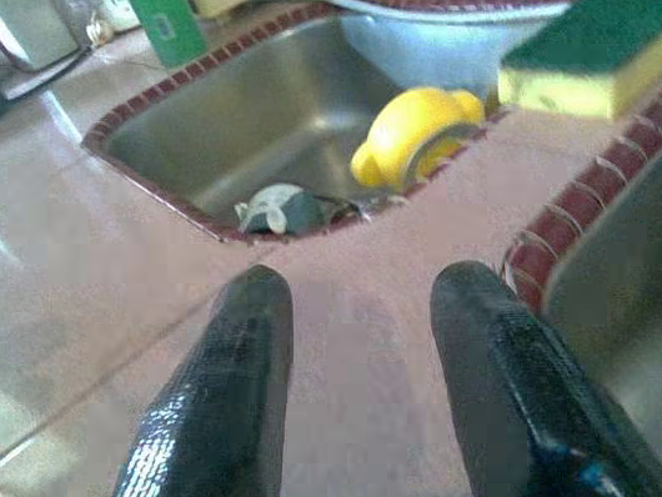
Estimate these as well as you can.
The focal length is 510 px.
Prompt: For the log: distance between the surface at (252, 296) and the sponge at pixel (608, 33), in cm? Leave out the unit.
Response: 25.9

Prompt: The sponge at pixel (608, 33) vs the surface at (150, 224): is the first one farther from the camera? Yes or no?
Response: No

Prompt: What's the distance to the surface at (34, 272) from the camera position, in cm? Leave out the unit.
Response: 30.1

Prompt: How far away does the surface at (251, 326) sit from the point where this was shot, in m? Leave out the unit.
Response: 0.076

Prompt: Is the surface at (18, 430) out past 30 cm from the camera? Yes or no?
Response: No

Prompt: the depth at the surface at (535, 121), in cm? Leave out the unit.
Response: 26.0

